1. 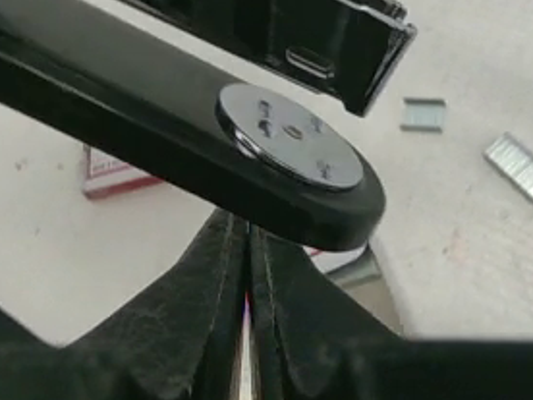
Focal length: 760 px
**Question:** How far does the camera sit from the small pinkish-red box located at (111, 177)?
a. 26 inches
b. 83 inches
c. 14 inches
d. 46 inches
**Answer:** c.

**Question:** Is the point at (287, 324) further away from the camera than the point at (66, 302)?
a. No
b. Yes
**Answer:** a.

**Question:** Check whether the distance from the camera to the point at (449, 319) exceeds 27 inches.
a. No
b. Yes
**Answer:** a.

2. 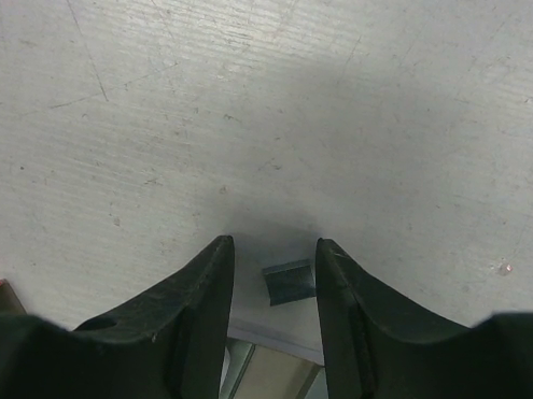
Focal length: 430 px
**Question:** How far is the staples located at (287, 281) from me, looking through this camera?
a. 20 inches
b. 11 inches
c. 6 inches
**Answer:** c.

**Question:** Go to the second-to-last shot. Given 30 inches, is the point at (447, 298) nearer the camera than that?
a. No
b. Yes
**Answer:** b.

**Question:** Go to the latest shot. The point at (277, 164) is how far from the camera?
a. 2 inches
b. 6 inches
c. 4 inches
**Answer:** b.

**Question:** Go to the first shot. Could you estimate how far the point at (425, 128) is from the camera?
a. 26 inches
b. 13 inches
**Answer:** b.

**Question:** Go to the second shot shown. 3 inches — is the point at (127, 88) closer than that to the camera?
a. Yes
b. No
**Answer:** b.

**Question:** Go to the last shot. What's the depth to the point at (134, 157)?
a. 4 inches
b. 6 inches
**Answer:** b.

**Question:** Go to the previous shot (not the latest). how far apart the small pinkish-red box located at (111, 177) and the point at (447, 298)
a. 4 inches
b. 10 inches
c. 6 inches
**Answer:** c.

